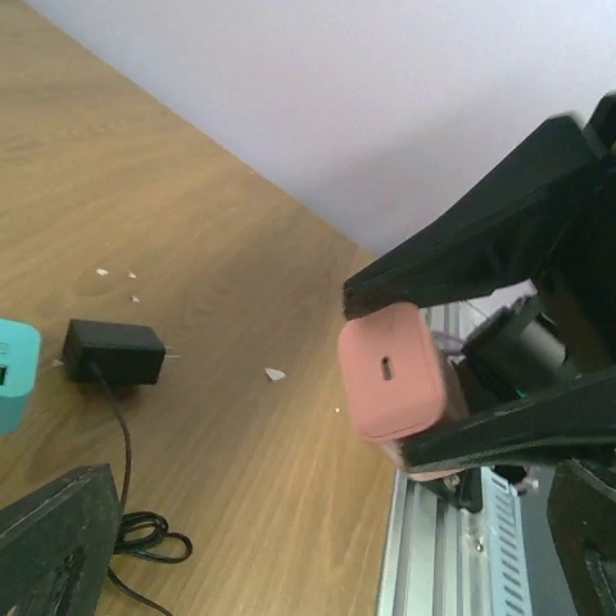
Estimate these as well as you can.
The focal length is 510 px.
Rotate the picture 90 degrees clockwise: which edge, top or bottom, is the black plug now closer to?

top

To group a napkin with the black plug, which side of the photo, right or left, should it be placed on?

left

